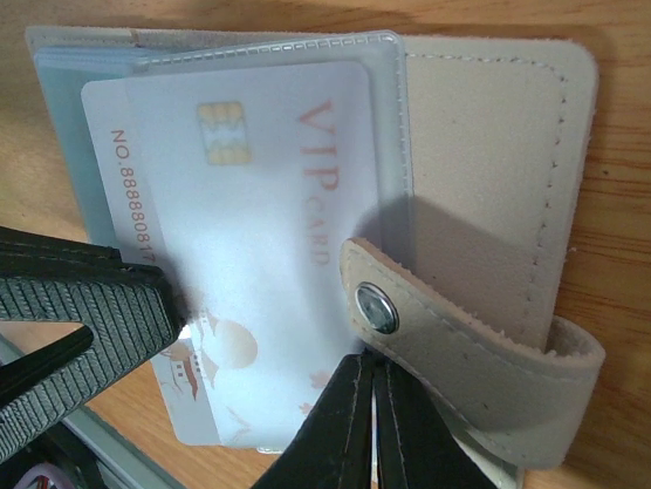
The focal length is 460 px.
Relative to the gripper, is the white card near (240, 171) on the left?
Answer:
yep
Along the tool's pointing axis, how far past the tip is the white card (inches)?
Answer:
Moving straight along its axis, the tool tip reaches the level of the white card after 0.5 inches.
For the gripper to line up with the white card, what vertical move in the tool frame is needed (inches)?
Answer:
In the end effector frame, the vertical misalignment between the approach axis and the white card is 1.6 inches up.
